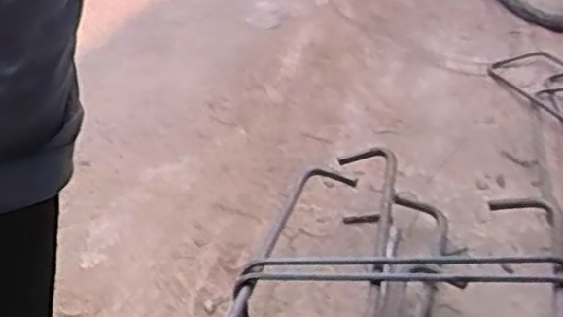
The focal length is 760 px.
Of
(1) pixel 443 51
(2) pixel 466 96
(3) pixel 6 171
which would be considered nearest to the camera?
(3) pixel 6 171

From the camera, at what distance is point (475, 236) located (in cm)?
70.7

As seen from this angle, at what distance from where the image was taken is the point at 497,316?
2.024 ft

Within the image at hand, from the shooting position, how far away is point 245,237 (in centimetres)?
70.1

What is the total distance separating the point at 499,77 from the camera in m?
0.939

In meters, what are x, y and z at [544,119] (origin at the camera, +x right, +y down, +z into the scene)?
(0.265, -0.041, 0.841)

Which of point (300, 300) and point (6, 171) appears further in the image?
point (300, 300)

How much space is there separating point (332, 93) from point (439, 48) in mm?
171

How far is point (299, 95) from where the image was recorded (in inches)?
35.94

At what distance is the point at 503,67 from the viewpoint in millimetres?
945

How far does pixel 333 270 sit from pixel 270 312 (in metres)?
0.075

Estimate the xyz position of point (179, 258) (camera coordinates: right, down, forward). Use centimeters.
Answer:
(-9.1, 8.9, 67.1)

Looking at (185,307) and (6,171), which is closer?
(6,171)

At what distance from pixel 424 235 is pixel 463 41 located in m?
0.394

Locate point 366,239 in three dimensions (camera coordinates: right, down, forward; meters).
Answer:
(0.073, 0.072, 0.700)

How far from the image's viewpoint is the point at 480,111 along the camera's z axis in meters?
0.868

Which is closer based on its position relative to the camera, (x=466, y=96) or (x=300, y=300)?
(x=300, y=300)

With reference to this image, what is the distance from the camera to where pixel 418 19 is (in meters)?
1.097

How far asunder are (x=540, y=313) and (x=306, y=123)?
0.332 metres

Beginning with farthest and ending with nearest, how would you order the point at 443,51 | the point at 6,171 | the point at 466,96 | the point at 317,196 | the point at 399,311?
the point at 443,51 → the point at 466,96 → the point at 317,196 → the point at 399,311 → the point at 6,171

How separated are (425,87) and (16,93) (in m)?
0.767

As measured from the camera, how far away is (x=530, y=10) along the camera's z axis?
1055 millimetres

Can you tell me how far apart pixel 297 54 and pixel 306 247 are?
35.9 centimetres
